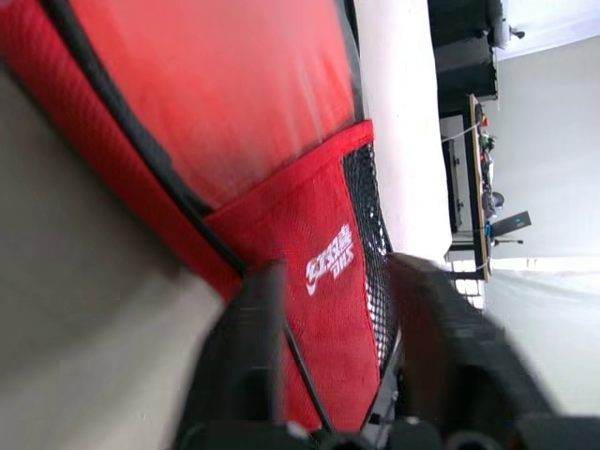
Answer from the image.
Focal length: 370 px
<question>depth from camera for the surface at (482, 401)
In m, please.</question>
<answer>About 0.061 m</answer>
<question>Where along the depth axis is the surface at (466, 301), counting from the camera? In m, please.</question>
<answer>About 0.074 m</answer>
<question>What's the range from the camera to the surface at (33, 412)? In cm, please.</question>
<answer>About 7.8 cm</answer>
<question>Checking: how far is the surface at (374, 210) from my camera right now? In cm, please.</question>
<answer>About 19.9 cm</answer>
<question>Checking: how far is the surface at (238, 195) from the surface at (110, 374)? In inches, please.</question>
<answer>About 2.2 in</answer>
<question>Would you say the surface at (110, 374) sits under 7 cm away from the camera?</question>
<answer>No</answer>
